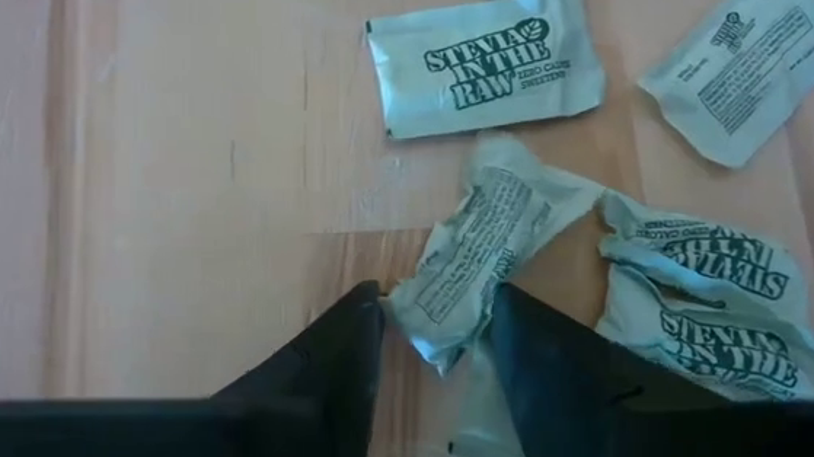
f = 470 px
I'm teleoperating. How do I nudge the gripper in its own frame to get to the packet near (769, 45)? Right: 0.093 m, up: 0.057 m and forward: 0.040 m
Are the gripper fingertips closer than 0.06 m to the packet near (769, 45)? Nope
